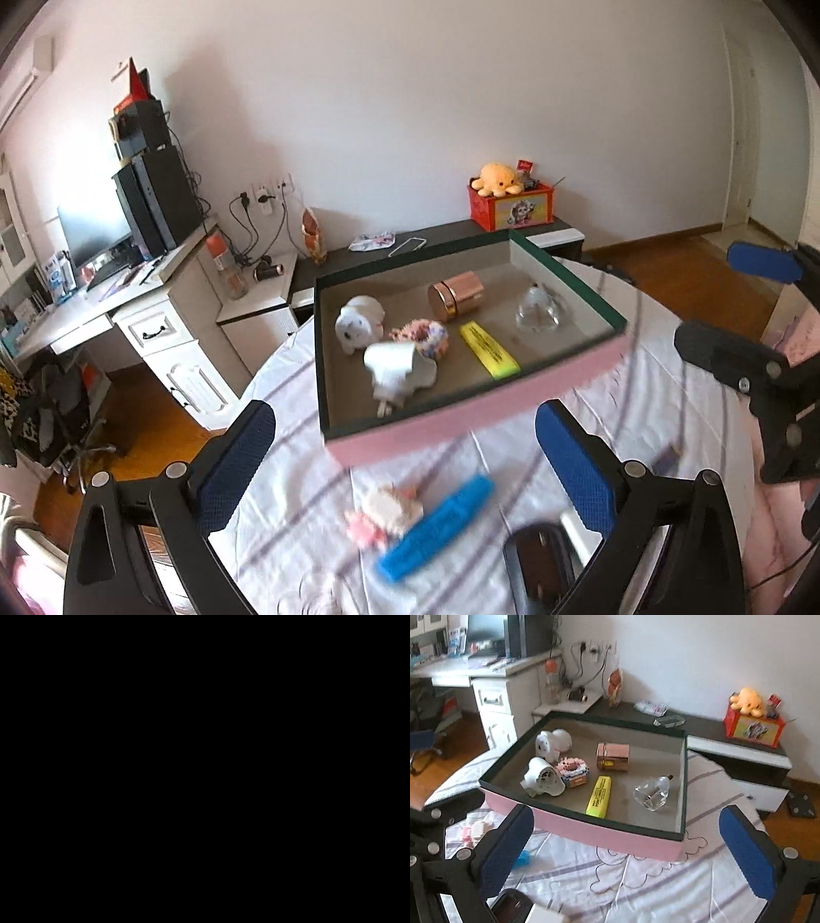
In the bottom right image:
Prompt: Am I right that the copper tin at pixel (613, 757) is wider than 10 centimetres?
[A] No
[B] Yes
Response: [A]

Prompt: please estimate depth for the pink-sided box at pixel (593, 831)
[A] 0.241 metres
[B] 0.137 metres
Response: [A]

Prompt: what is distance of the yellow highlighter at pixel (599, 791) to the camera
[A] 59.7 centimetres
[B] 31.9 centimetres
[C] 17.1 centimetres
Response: [B]

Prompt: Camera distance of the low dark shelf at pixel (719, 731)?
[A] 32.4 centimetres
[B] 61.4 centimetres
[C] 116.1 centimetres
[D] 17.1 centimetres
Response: [C]

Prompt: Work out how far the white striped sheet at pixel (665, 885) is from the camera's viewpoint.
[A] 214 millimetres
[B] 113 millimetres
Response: [A]

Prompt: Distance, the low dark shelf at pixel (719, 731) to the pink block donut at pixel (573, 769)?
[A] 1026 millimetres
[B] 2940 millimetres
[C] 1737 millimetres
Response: [A]

